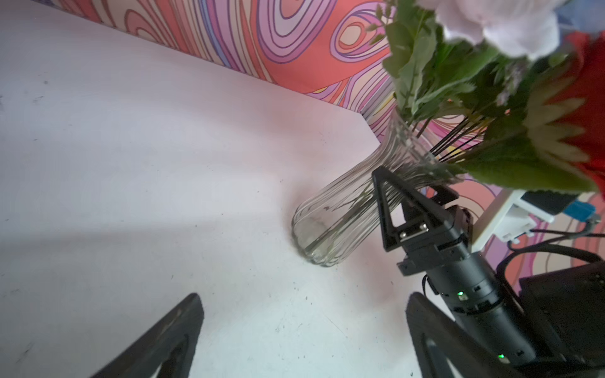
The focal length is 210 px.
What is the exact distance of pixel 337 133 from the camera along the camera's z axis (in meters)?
0.61

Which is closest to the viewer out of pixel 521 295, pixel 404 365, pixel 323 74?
pixel 521 295

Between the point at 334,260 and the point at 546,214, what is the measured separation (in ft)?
0.72

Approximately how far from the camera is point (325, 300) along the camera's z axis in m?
0.30

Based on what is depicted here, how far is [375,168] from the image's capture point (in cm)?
24.9

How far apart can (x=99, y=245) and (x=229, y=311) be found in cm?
14.0

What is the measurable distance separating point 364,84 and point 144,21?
63.2 centimetres

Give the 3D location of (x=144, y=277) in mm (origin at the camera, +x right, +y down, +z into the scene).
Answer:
(-158, 85, 208)

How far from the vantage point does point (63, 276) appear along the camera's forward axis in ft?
0.59

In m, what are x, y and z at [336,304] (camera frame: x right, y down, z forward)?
(0.047, 0.161, 0.307)

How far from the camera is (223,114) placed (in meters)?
0.40

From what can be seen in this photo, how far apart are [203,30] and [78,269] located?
18.30 inches

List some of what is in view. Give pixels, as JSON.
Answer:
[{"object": "glass vase", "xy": [334, 225]}]

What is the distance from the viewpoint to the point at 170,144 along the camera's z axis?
30.3 cm

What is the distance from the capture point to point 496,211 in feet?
0.61

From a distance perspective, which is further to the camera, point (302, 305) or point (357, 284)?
point (357, 284)

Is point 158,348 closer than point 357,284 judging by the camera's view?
Yes

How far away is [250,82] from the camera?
1.686 ft
